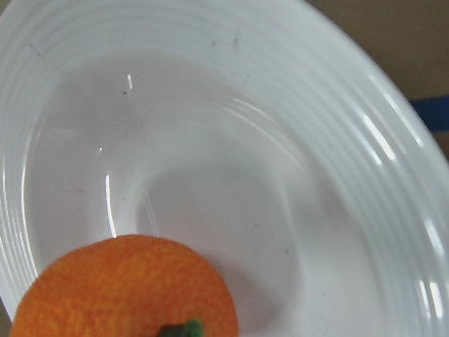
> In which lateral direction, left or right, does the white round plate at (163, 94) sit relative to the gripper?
left
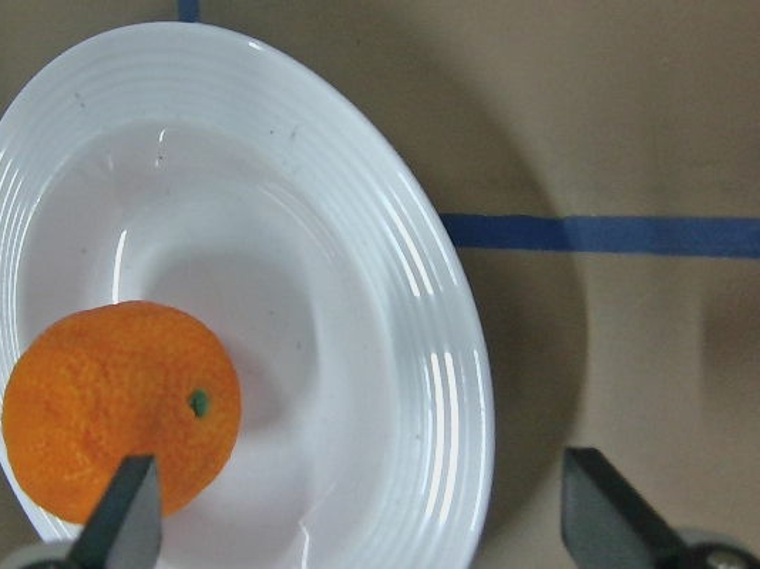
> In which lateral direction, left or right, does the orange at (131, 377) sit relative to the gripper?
left
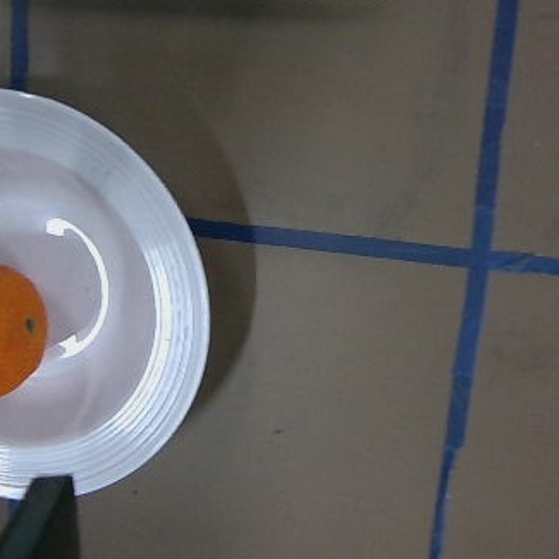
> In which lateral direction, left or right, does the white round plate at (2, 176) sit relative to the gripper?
left
